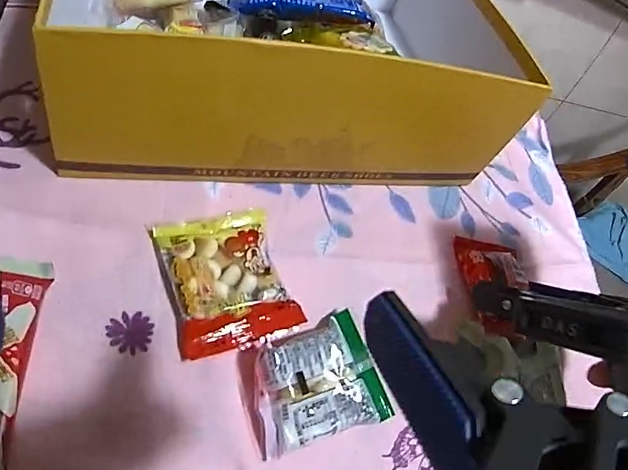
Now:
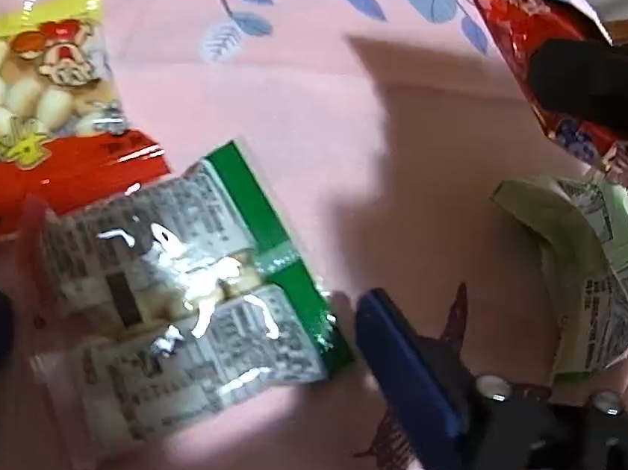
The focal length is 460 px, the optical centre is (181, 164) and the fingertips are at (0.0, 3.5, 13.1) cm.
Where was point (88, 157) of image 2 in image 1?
[269, 313]
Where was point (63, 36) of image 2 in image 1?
[252, 242]
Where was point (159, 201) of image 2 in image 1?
[318, 340]
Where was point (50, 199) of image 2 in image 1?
[251, 333]
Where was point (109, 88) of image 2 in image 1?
[274, 272]
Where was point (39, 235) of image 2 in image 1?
[265, 354]
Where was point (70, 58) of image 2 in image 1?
[256, 256]
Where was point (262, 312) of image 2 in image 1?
[356, 390]
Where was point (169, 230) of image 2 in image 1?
[321, 353]
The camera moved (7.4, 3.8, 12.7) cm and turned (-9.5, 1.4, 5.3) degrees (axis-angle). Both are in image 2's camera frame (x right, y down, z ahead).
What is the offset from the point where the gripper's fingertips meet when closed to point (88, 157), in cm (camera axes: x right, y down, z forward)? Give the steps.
Match in image 1: (269, 313)
Lens distortion: small
With the camera's turn undone = (269, 313) rotated by (9.5, -1.4, -5.3) degrees = (264, 224)
Shift in x = 264 - 88 = 176 px
Pixels from centre = 264 - 181 = 83 px
Depth = (focal length * move right - pixels from centre * move ahead) / shift = (460 * 7.4 - 83 * 12.7) / 176 = (3404 - 1054.1) / 176 = 2349.9 / 176 = 13.4 cm
Right of the camera = (x - centre x) * depth / focal length = (88 - 181) * 13.4 / 460 = -2.7 cm
Down from the camera = (y - centre y) * depth / focal length = (157 - 164) * 13.4 / 460 = -0.2 cm
Offset = (right, down, depth) - fingertips = (-2.7, -0.2, 13.4) - (0.0, 3.5, 13.1) = (-2.7, -3.7, 0.3) cm
Between the fingers? no
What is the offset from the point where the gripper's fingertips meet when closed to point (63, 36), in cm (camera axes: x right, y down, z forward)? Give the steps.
Match in image 1: (252, 242)
Lens distortion: small
With the camera's turn undone = (252, 242) rotated by (9.5, -1.4, -5.3) degrees = (243, 159)
Shift in x = 243 - 63 = 180 px
Pixels from centre = 243 - 181 = 62 px
Depth = (focal length * move right - pixels from centre * move ahead) / shift = (460 * 7.4 - 62 * 12.7) / 180 = (3404 - 787.4) / 180 = 2616.6 / 180 = 14.5 cm
Right of the camera ~ -3.9 cm
Down from the camera ~ -4.2 cm
Offset = (right, down, depth) - fingertips = (-3.9, -4.2, 14.5) - (0.0, 3.5, 13.1) = (-3.9, -7.7, 1.4) cm
Between the fingers? no
